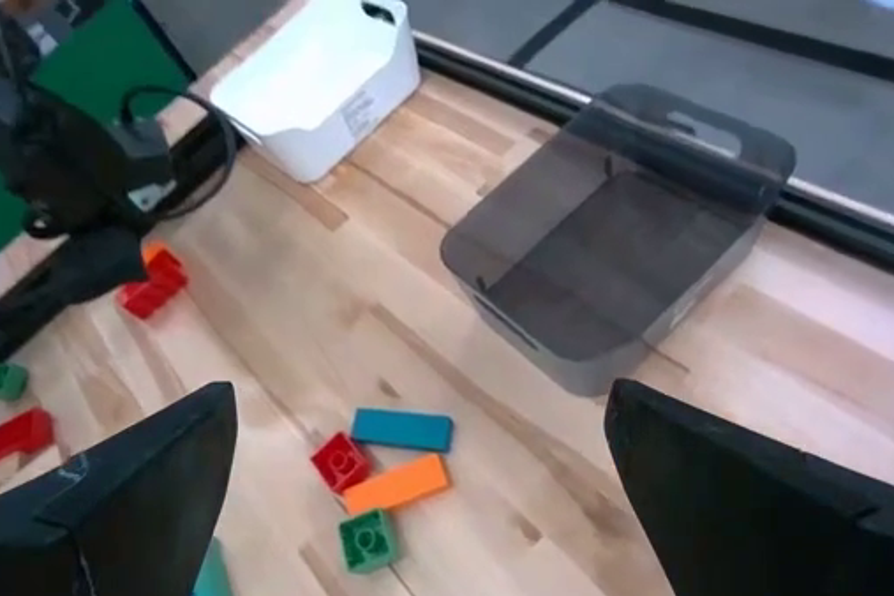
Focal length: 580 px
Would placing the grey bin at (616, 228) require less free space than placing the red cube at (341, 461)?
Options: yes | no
no
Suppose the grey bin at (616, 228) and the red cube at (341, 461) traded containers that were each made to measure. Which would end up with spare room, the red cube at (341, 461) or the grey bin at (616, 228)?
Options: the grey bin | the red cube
the red cube
